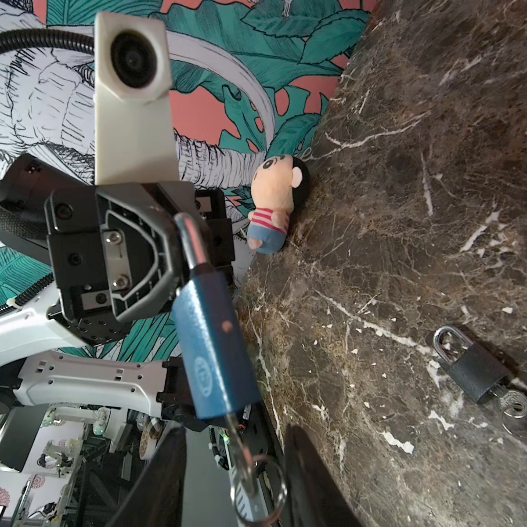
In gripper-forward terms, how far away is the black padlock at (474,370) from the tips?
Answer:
Approximately 4.0 inches.
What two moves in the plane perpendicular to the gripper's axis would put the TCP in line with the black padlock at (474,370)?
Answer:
7.1 inches right, 2.8 inches down.
